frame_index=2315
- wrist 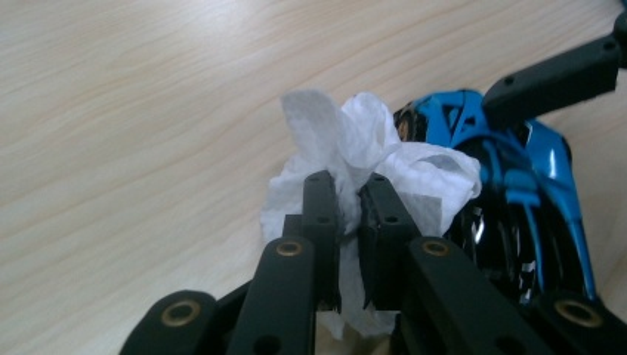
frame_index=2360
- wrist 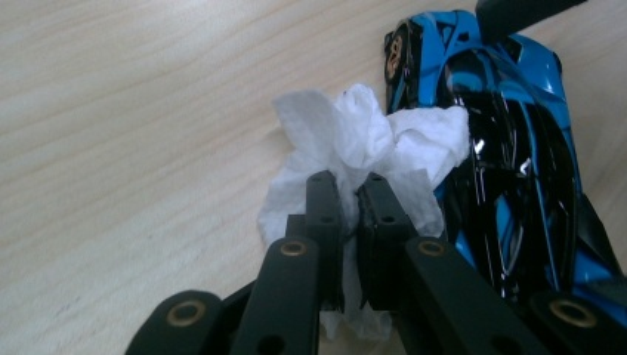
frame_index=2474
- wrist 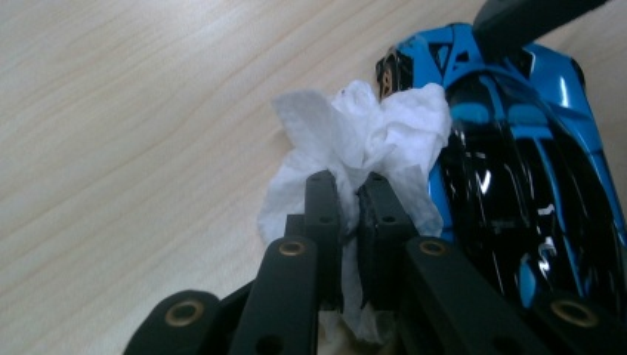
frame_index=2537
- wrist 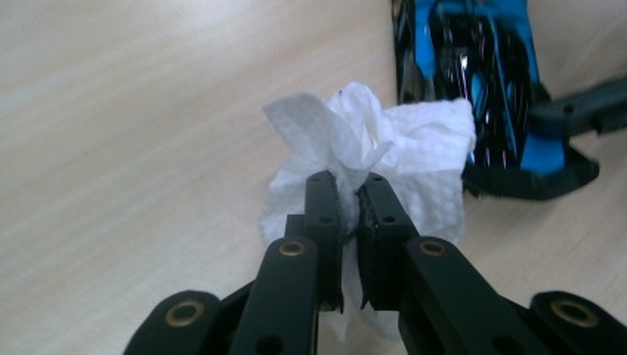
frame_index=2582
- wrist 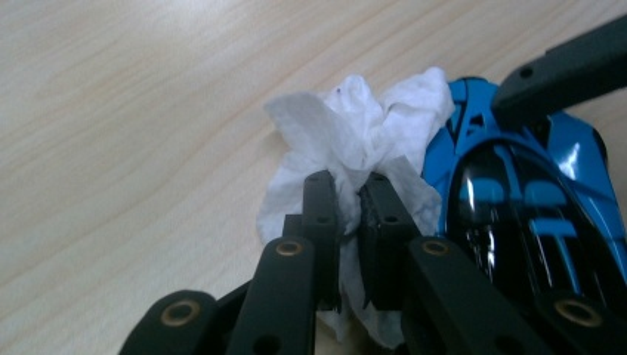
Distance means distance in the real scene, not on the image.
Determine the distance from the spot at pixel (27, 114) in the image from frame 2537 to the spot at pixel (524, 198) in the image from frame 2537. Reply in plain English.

The estimated distance from the spot at pixel (524, 198) in the image from frame 2537 to the spot at pixel (27, 114) in the image from frame 2537 is 21.0 centimeters.

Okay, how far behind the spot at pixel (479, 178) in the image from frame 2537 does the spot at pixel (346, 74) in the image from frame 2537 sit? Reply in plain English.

Subtracting the depth of the spot at pixel (479, 178) in the image from frame 2537 from that of the spot at pixel (346, 74) in the image from frame 2537 gives 5.1 centimeters.

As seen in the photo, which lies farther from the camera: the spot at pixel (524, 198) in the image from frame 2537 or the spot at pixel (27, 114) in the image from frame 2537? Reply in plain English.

Of the spot at pixel (524, 198) in the image from frame 2537 and the spot at pixel (27, 114) in the image from frame 2537, the one sitting further away is the spot at pixel (27, 114) in the image from frame 2537.

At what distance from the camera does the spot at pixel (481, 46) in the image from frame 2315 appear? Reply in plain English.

The spot at pixel (481, 46) in the image from frame 2315 lies at roughly 18.5 centimeters from the camera.

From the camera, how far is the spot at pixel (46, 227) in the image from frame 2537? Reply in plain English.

Seen from the camera, the spot at pixel (46, 227) in the image from frame 2537 lies at a depth of 12.6 centimeters.

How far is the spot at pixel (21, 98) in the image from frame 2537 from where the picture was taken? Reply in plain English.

The distance from the camera to the spot at pixel (21, 98) in the image from frame 2537 comes out to 14.6 centimeters.

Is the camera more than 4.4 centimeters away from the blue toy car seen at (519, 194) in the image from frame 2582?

yes

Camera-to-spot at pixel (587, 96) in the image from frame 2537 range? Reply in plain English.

From the lens, the spot at pixel (587, 96) in the image from frame 2537 is about 10.9 centimeters away.

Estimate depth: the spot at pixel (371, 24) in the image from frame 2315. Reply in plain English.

The scene depth at the spot at pixel (371, 24) in the image from frame 2315 is 18.3 centimeters.

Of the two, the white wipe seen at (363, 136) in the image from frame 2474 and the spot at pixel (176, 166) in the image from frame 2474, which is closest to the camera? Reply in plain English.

Between the white wipe seen at (363, 136) in the image from frame 2474 and the spot at pixel (176, 166) in the image from frame 2474, the one closer to the camera is the white wipe seen at (363, 136) in the image from frame 2474.

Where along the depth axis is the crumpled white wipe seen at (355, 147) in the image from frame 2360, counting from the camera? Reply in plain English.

The z-distance from the camera to the crumpled white wipe seen at (355, 147) in the image from frame 2360 is 9.2 centimeters.

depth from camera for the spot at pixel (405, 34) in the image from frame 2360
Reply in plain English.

The distance from the camera to the spot at pixel (405, 34) in the image from frame 2360 is 12.5 centimeters.

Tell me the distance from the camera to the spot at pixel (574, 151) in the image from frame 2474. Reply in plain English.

In camera coordinates, the spot at pixel (574, 151) in the image from frame 2474 has a depth of 9.1 centimeters.

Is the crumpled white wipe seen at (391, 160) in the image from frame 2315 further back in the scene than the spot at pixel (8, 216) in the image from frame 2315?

no

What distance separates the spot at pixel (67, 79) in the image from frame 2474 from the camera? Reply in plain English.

The picture puts the spot at pixel (67, 79) in the image from frame 2474 at a depth of 13.3 centimeters.

